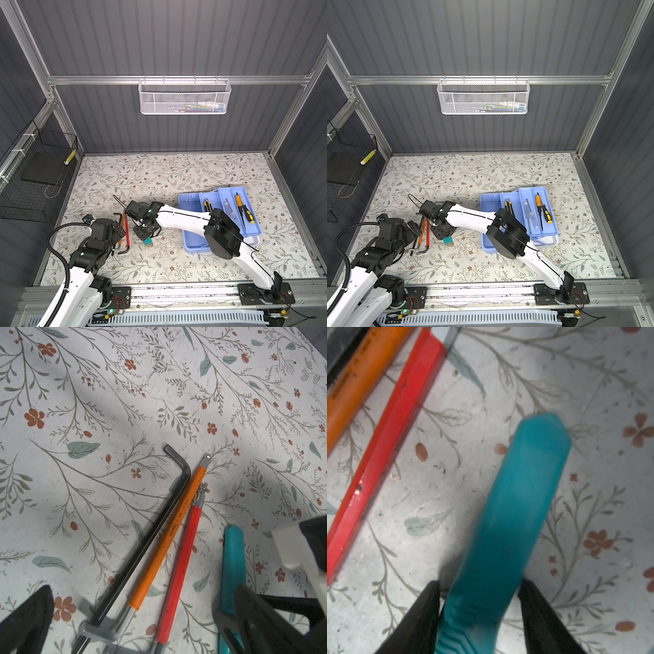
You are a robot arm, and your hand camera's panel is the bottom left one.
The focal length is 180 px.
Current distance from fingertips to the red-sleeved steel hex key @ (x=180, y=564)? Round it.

Roughly 0.10 m.

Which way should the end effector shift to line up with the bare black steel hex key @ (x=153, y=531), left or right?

From what I can see, right.

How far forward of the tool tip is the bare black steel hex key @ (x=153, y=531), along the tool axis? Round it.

0.09 m in the pointing direction.

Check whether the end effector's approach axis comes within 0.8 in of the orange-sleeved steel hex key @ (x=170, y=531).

no

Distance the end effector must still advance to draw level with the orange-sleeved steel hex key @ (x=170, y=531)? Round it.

Estimated 0.09 m.

